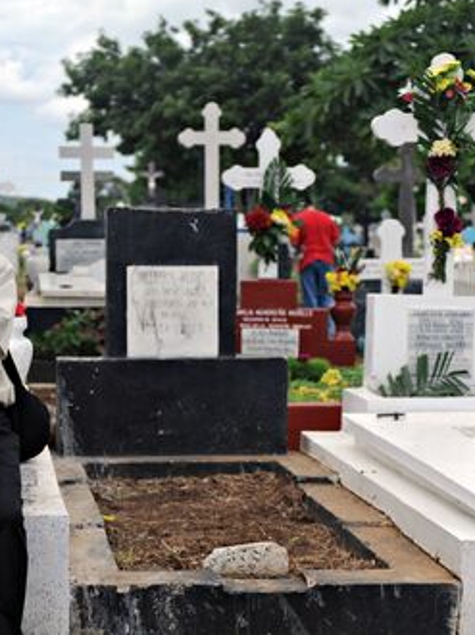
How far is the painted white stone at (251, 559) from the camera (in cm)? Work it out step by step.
Edges: (202, 559), (290, 559)
Real span ≈ 33.4 cm
Span in pixels = 290 − 202 = 88 px
Focal length ≈ 1100 px
Distance = focal length × real span / span in pixels = 1100 × 33.4 / 88 = 417.5 cm
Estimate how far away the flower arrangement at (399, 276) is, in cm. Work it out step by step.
Edges: (398, 258), (398, 293)
Real span ≈ 27.6 cm
Span in pixels = 293 − 258 = 35 px
Distance = focal length × real span / span in pixels = 1100 × 27.6 / 35 = 867.4 cm
